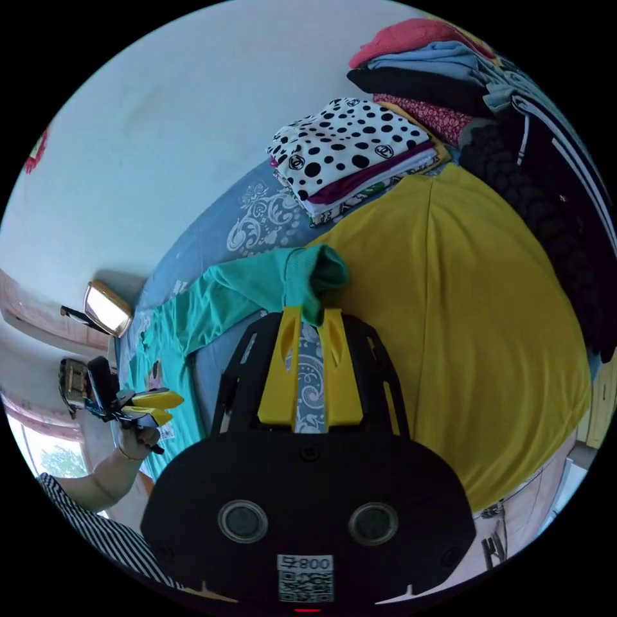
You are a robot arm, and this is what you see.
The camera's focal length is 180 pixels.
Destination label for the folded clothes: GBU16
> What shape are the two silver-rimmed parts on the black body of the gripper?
Round
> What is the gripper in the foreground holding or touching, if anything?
It seems to be touching the green sleeve
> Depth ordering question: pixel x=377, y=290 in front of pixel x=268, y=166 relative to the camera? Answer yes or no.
Yes.
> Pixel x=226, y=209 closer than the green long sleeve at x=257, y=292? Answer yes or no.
No.
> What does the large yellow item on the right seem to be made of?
Fabric
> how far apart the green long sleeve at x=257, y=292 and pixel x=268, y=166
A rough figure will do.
Roughly 22 inches.
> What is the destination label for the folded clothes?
The destination label for the folded clothes is GBU16.
